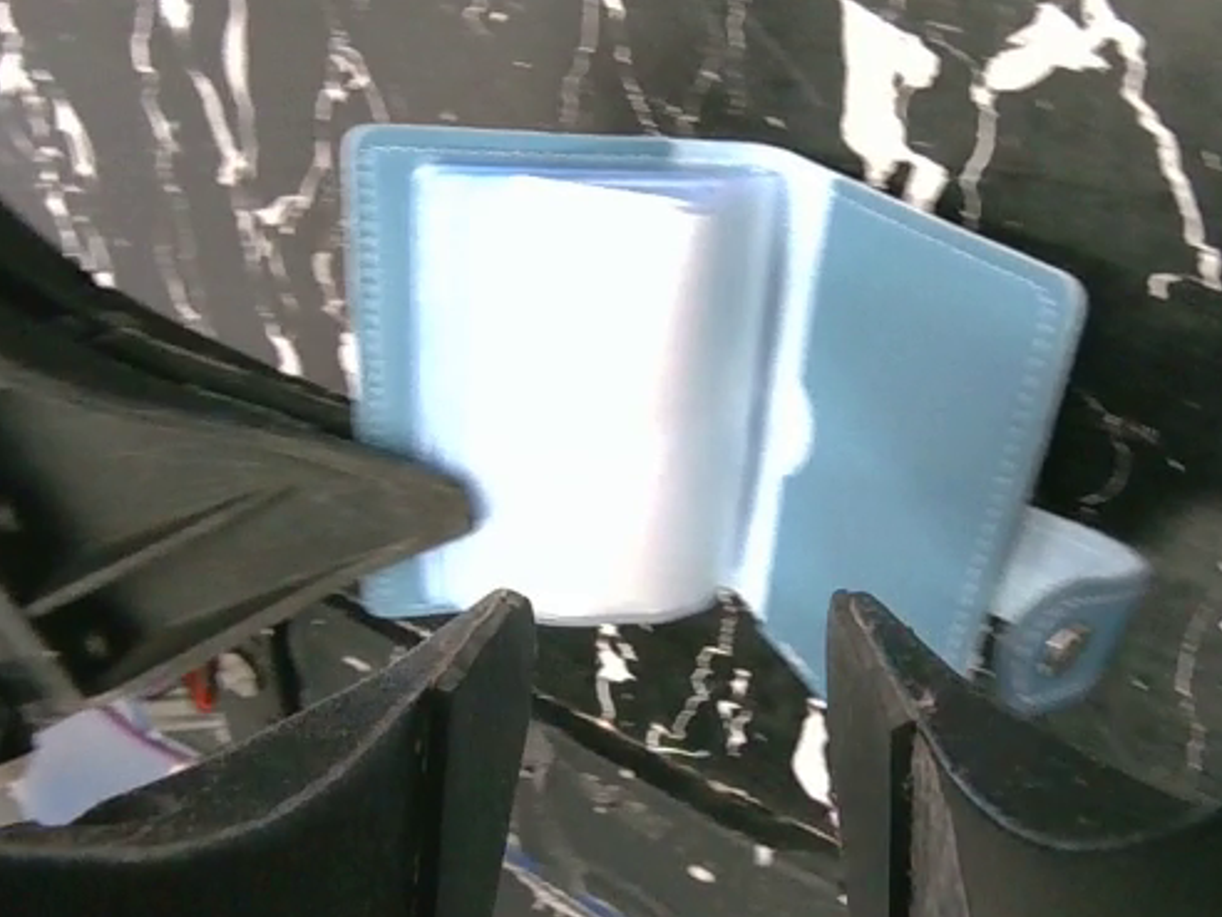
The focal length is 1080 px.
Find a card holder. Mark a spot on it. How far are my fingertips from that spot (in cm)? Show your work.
Where the fingertips would meet: pixel (672, 613), depth ≈ 14.9 cm
Card holder: pixel (724, 364), depth ≈ 21.1 cm
Forward = object depth - fingertip depth = 21.1 - 14.9 = 6.2 cm
Right of the fingertips ≈ 0.7 cm
Down from the fingertips ≈ -4.1 cm
Straight-line distance = sqrt(forward^2 + right^2 + down^2) = sqrt(6.2^2 + 0.7^2 + (-4.1)^2) = 7.5 cm
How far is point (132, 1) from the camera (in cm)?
31.1
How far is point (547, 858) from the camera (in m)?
0.357
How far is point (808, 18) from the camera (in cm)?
19.8
